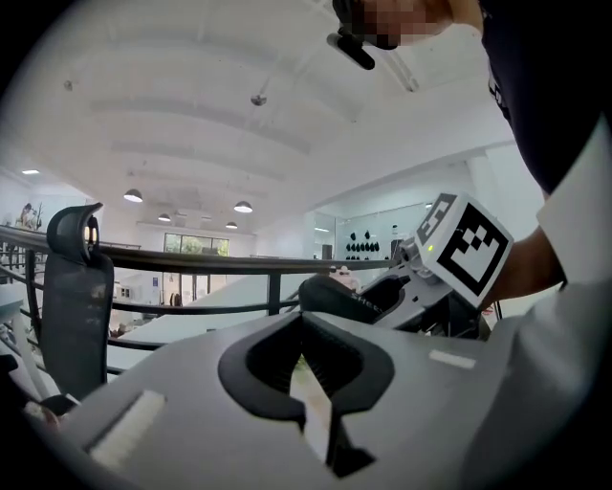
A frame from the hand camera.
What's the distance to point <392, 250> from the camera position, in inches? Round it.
Around 67 inches.
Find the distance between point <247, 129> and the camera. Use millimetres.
Around 2642 millimetres.
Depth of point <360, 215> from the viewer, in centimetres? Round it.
Around 441 centimetres.
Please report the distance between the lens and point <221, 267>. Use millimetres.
Around 556 millimetres.
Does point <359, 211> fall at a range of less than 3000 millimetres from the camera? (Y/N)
N.
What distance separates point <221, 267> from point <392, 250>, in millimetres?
Around 1895 millimetres.
